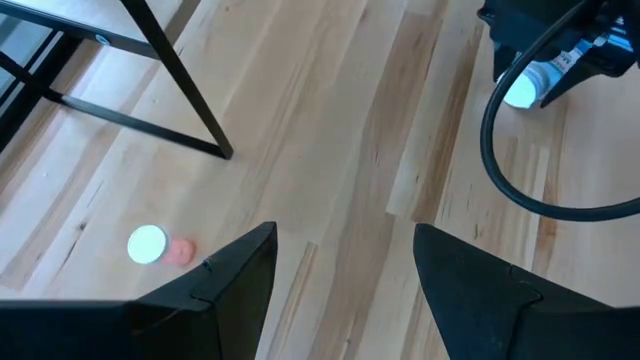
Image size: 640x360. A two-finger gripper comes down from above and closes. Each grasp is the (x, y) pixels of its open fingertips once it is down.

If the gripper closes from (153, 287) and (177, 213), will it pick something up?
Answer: Yes

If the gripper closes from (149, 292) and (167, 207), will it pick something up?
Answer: Yes

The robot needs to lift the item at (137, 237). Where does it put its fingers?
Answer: [[155, 280], [176, 219]]

